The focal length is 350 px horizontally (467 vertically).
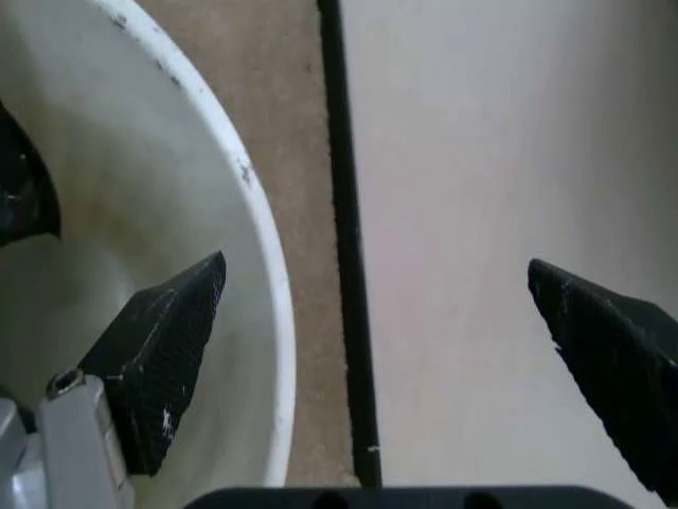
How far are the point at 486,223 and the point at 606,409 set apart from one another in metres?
0.291

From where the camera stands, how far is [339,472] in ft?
1.648

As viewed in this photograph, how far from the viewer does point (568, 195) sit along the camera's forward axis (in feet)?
0.984

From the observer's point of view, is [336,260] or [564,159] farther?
[336,260]

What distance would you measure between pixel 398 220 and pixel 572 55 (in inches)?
8.73

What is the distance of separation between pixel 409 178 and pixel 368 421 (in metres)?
0.266

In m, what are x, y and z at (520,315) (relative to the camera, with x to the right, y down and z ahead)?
(0.180, 0.042, 0.333)

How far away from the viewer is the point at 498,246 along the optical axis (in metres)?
0.349

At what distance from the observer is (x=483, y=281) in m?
0.363

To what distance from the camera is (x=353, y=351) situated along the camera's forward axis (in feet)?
1.709

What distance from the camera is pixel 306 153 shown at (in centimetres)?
53.0

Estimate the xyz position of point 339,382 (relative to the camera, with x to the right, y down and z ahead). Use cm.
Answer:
(0.5, 14.2, 52.3)

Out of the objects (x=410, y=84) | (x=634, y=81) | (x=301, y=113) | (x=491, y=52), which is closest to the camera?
(x=634, y=81)

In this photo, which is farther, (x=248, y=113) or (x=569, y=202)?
(x=248, y=113)

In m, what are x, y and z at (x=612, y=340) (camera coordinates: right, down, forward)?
(0.069, 0.015, 0.084)

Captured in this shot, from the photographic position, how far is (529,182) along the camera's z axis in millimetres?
326

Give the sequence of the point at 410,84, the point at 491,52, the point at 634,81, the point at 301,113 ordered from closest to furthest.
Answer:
the point at 634,81, the point at 491,52, the point at 410,84, the point at 301,113

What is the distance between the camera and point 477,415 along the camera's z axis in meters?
0.369

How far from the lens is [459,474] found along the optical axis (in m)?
0.386

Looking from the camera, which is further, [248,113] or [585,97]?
[248,113]

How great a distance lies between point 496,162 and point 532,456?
218 mm

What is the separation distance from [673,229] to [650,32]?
0.112 m

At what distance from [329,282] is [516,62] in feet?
1.053
